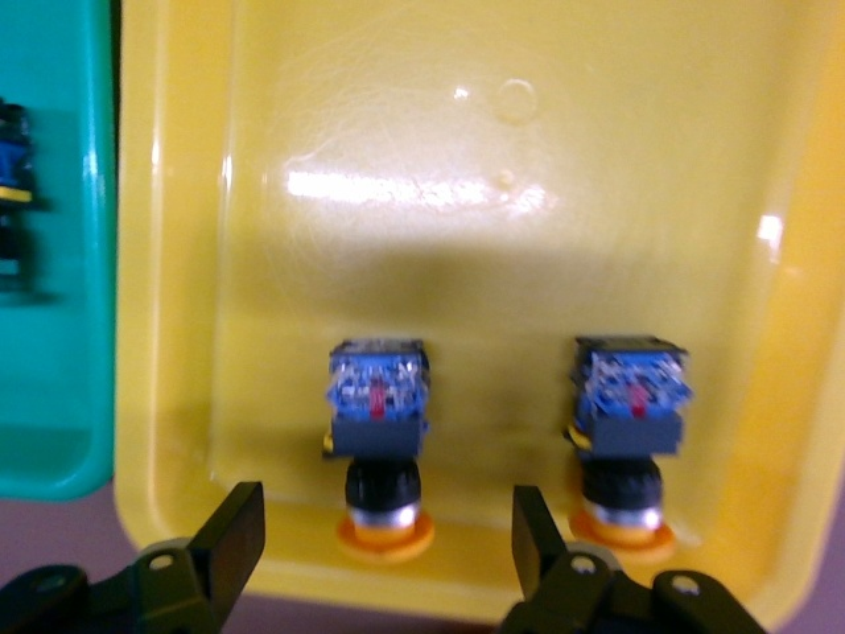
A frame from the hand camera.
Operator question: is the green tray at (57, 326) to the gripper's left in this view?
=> Yes.
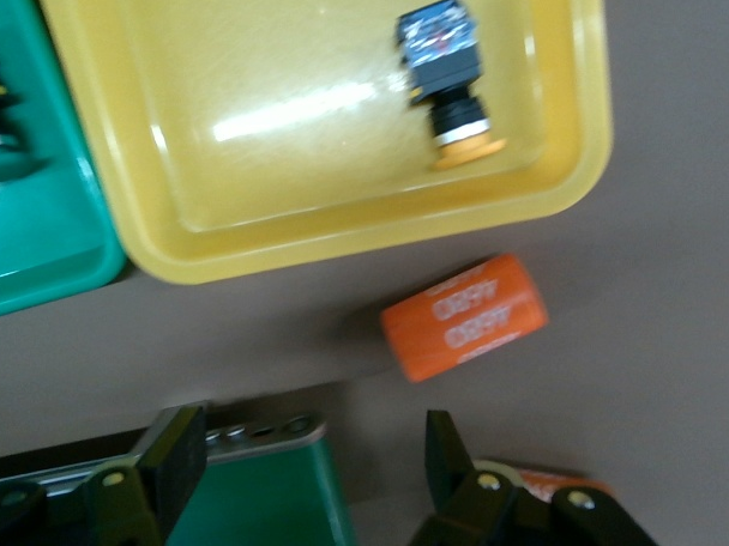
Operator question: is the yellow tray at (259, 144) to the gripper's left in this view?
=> Yes.
